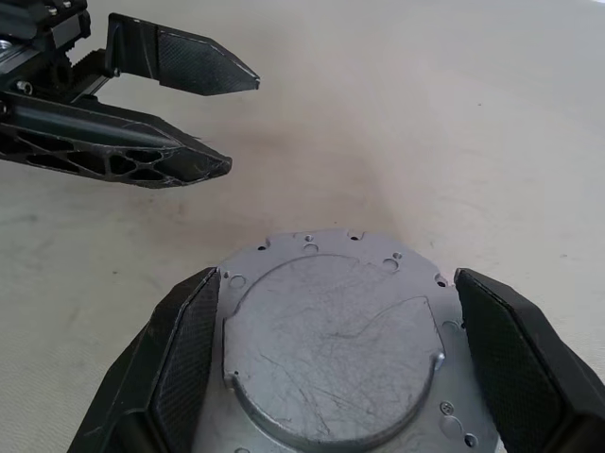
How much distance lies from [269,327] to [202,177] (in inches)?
2.52

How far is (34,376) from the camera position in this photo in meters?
0.122

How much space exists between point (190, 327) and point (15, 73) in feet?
0.357

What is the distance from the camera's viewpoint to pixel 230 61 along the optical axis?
0.567 ft

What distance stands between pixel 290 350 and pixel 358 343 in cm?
1.6

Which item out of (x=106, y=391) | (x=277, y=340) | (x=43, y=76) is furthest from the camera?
(x=43, y=76)

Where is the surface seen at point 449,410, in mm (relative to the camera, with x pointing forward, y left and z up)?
(79, -33, -40)

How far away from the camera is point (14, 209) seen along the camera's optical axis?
0.168m

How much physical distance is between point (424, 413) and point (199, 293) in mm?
57

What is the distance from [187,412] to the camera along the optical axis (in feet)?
0.237

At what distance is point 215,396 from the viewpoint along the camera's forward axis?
0.274 feet

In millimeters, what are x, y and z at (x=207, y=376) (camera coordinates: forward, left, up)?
(85, 21, -35)

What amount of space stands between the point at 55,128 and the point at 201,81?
8.3 centimetres

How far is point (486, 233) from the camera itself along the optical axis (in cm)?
16.2

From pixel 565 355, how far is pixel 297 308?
5.7cm

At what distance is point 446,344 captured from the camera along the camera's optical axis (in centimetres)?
9.1

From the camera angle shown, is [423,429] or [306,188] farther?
[306,188]

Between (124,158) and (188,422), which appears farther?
(124,158)

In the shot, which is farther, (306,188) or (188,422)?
(306,188)

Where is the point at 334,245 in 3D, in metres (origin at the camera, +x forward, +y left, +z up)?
(0.115, -0.011, -0.006)

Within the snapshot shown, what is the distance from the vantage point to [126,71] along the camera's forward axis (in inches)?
7.09

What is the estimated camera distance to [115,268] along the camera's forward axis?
5.79 inches

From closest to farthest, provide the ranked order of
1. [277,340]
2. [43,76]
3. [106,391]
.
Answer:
1. [106,391]
2. [277,340]
3. [43,76]
